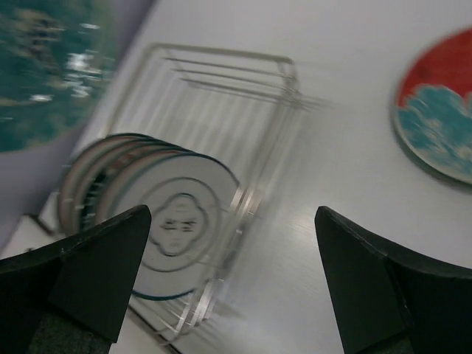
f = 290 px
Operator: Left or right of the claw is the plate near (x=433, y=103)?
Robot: right
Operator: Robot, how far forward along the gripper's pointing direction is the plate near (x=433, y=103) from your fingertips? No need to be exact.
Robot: 225 mm
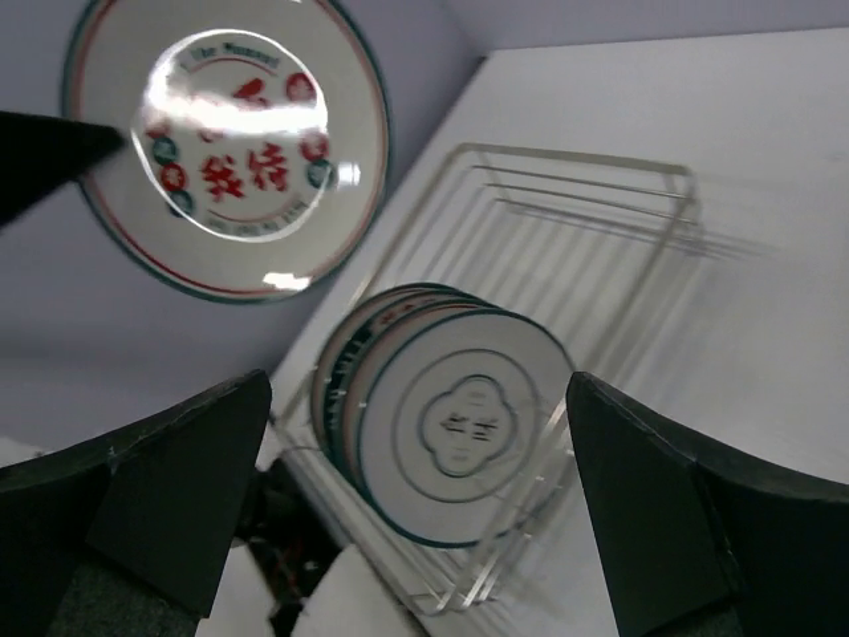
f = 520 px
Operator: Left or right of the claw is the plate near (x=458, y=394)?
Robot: right
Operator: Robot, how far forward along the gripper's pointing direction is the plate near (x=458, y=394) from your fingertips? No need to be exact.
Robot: 139 mm
